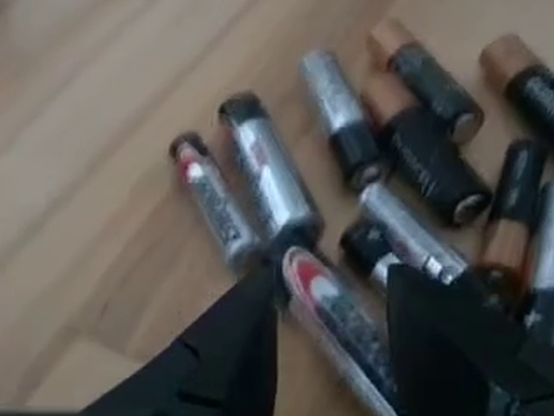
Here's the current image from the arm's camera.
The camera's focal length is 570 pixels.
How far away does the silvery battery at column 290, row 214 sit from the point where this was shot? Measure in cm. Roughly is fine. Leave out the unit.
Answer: 13
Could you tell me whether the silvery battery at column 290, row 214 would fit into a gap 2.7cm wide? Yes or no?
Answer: yes
